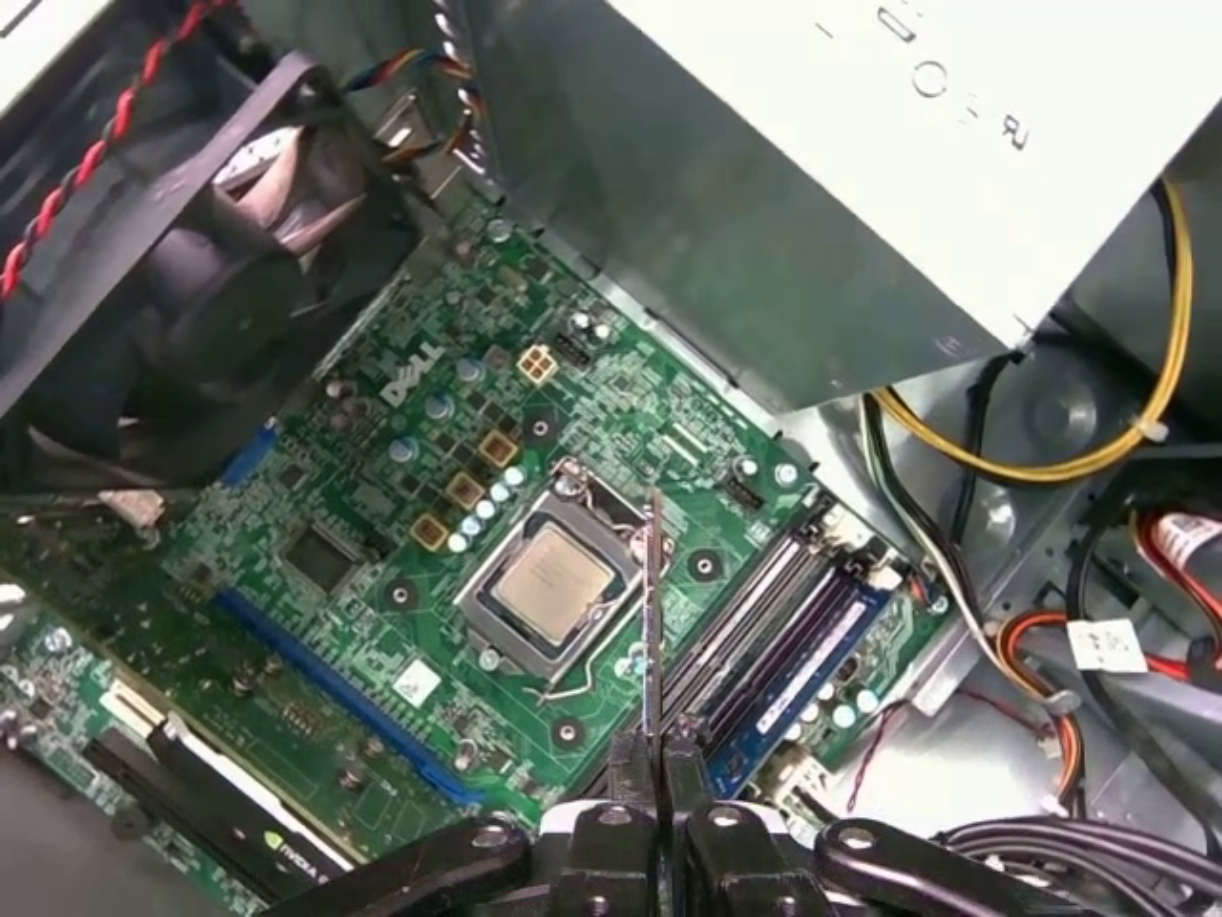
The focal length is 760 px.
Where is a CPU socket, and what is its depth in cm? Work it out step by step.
Position in the image: (562, 574)
Endpoints: (498, 653), (625, 503)
Size in the image = √((625 - 498)² + (653 - 503)²) = 197 px
True size ≈ 6.7 cm
Depth = focal length × true size / size in the image = 760 × 6.7 / 197 = 25.8 cm
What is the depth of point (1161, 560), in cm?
21.7
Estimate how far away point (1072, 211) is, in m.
0.128
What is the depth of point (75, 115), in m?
0.114
